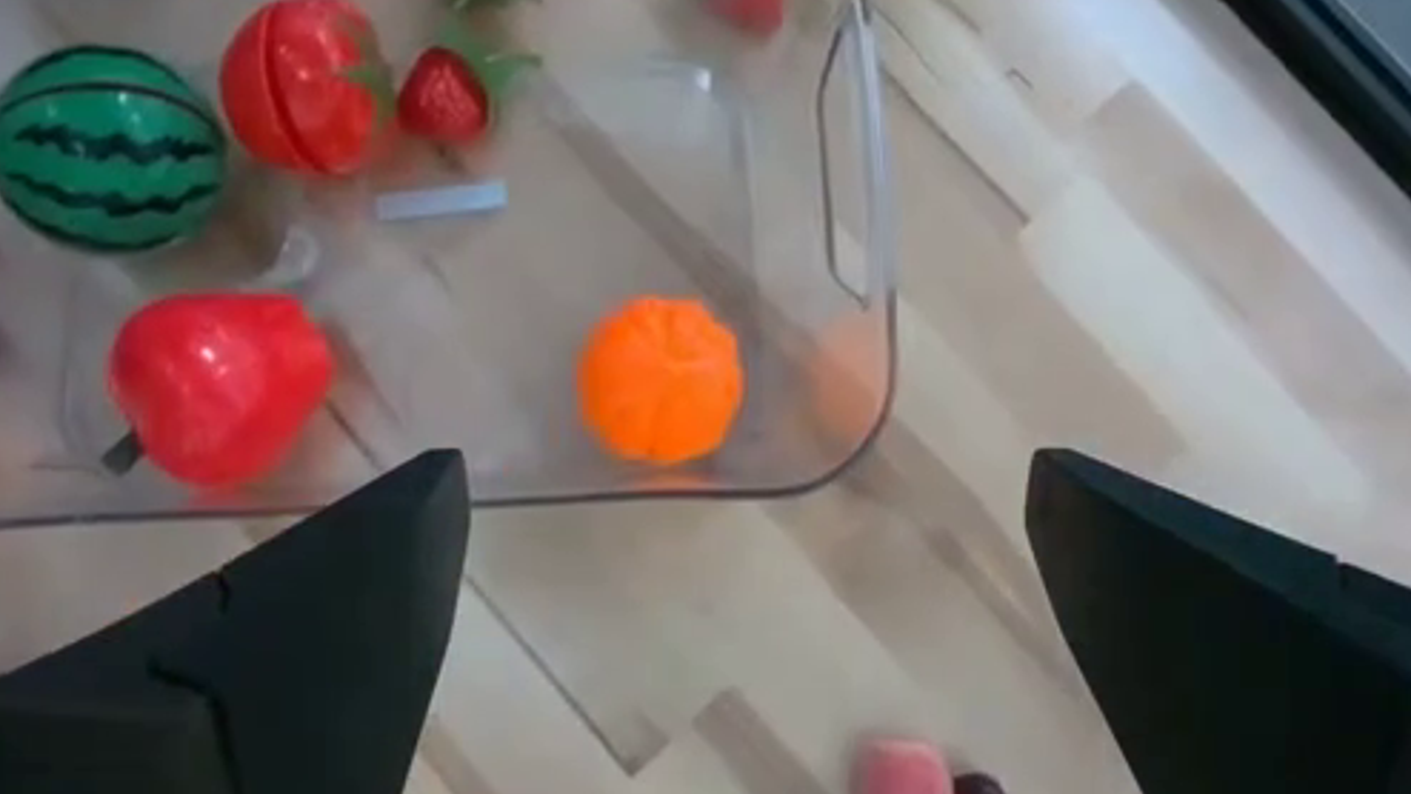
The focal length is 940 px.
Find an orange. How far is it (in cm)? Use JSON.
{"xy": [658, 378], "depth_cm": 27.8}
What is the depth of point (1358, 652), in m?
0.063
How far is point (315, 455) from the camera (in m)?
0.302
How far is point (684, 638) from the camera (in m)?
0.303
